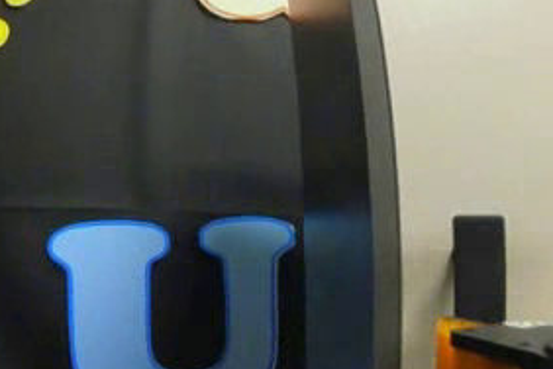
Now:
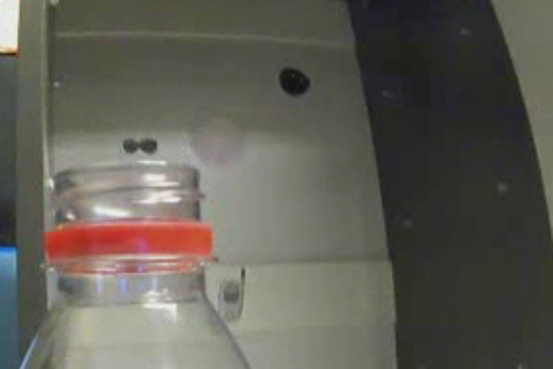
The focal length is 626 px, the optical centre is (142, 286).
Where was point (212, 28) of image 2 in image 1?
hidden
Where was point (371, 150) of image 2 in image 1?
out of view
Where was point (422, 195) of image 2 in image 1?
out of view
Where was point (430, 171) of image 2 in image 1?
out of view
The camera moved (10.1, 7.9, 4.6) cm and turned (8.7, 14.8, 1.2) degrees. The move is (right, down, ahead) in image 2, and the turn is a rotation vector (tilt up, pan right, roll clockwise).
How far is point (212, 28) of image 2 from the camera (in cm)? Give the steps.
Match in image 1: hidden, so can't triangulate
Depth by eye ~ 64.3 cm
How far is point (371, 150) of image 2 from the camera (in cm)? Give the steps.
Match in image 1: out of view, so can't triangulate
Depth by eye ~ 65.4 cm
